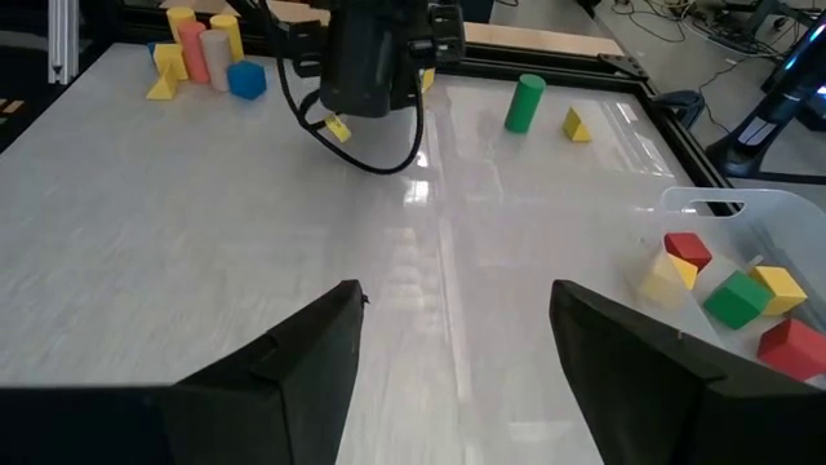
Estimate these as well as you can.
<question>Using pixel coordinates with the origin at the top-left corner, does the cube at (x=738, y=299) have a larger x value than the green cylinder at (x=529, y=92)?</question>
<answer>yes</answer>
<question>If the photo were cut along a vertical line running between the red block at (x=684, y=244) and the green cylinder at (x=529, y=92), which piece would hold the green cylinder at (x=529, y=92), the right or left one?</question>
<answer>left</answer>
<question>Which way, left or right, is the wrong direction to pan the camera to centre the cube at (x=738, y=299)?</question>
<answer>left</answer>
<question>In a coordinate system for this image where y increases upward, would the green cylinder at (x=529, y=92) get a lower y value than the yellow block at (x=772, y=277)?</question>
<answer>no</answer>
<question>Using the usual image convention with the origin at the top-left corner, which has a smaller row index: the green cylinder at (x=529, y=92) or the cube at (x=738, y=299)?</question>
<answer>the green cylinder</answer>
